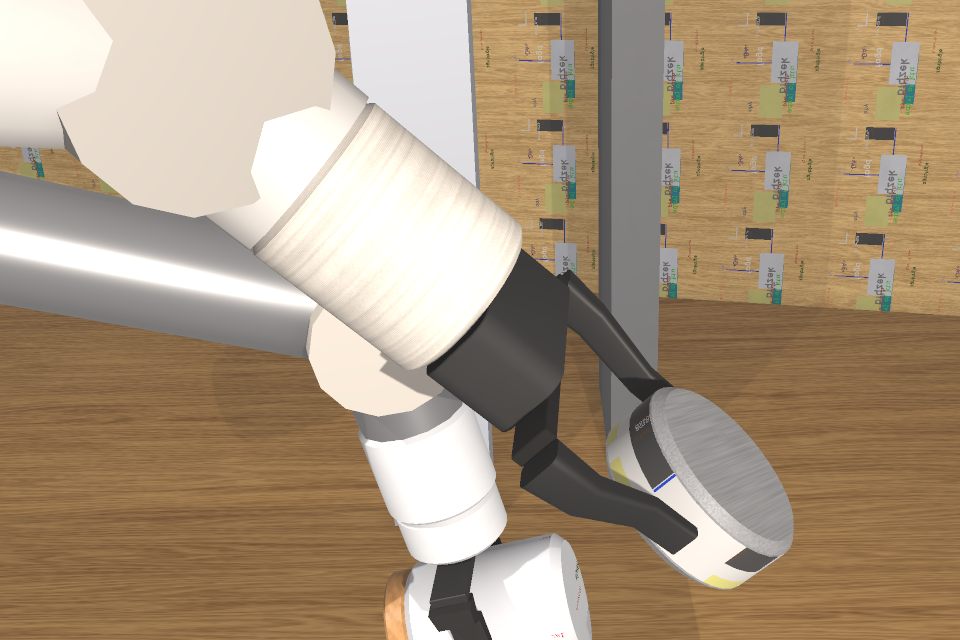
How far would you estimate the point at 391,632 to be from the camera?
0.738 meters

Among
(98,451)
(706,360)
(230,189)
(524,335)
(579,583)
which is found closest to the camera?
(230,189)

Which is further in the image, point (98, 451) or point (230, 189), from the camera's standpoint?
point (98, 451)

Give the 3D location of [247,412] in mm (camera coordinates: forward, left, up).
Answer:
(2782, 569, -227)

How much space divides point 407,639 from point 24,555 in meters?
1.794

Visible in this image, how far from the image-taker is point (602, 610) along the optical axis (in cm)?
204.6

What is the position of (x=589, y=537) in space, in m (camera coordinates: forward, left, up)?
(2.249, -0.217, -0.431)

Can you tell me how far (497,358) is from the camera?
1.368 feet

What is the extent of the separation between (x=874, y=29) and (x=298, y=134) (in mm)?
2748

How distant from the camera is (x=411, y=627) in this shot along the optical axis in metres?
0.732

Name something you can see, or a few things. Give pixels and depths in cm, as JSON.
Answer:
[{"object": "can", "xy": [704, 485], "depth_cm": 44.6}]

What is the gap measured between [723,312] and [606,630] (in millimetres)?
1391

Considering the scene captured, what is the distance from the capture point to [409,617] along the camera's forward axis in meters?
0.735

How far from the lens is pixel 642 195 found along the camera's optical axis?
7.112ft

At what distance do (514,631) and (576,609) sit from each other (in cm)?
4.8

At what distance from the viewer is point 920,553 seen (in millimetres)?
2153

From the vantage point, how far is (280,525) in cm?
233.6

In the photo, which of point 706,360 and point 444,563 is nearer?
point 444,563
